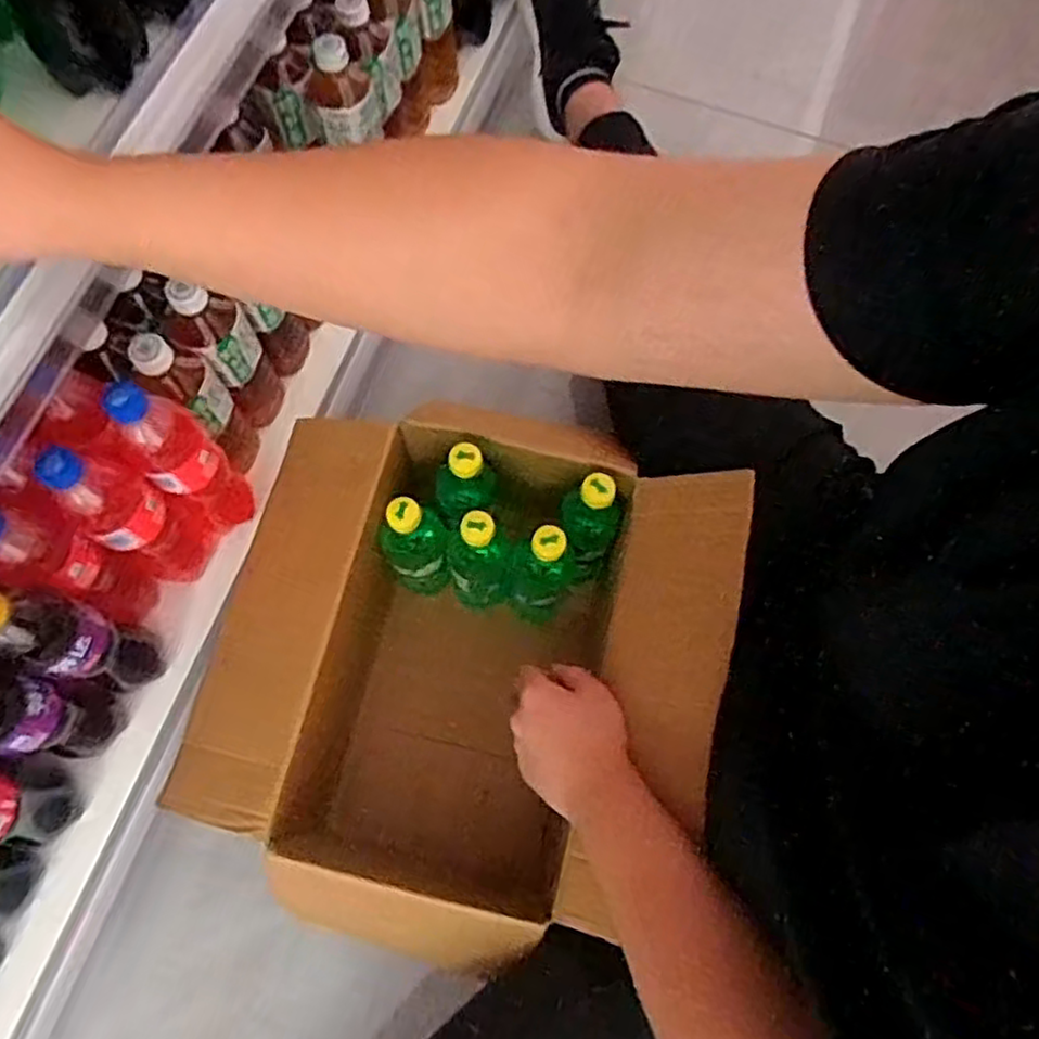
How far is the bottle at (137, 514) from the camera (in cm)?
64.8
